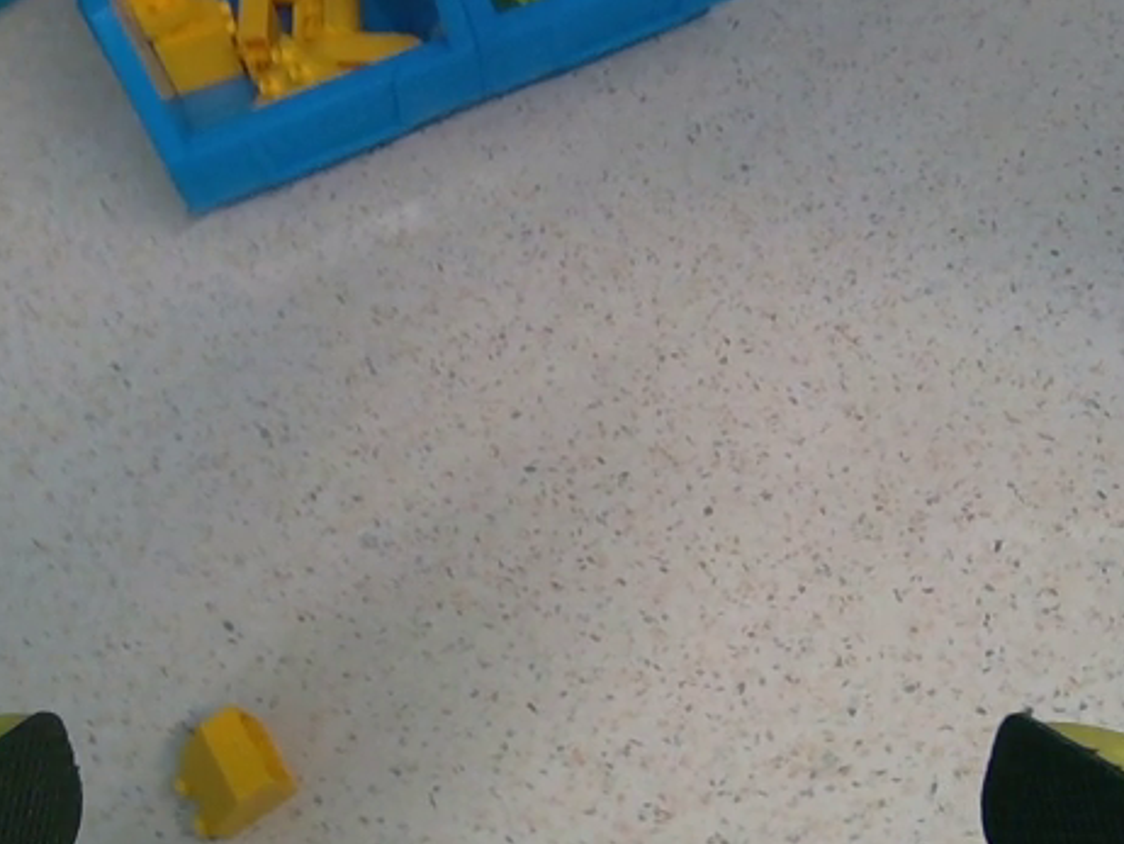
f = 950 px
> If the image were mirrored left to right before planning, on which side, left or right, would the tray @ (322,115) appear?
Right
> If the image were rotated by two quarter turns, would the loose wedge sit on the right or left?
Right
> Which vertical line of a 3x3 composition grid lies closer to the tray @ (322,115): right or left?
Left
